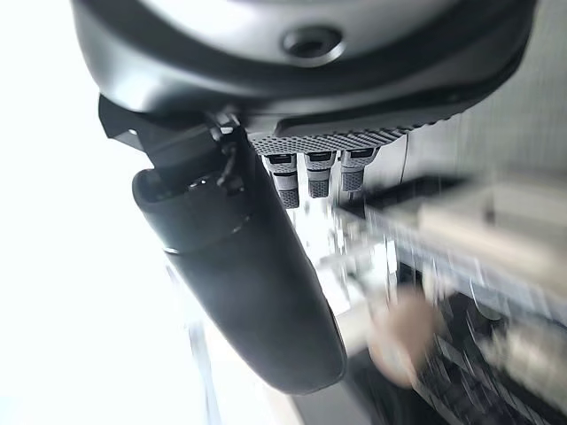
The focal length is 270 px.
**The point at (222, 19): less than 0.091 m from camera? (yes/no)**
Yes.

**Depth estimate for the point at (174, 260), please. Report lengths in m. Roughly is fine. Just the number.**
0.07

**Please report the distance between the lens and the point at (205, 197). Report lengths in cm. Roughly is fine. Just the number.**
6

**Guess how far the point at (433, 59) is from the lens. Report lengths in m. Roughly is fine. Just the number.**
0.05

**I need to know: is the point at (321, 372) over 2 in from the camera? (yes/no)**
Yes.

